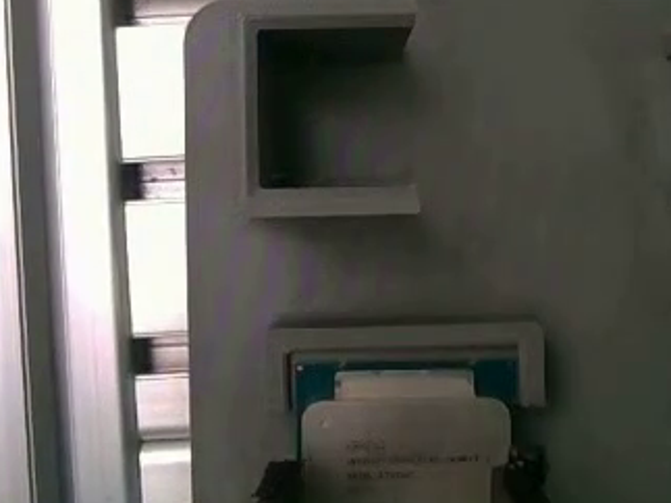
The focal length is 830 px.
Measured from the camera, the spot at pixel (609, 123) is 18.1 centimeters away.
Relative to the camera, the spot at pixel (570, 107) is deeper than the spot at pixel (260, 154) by 3.6 centimeters.
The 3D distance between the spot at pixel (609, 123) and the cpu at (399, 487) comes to 9.0 centimeters.
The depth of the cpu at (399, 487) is 17.0 centimeters.
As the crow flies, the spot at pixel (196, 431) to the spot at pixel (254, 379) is 1.7 centimeters.
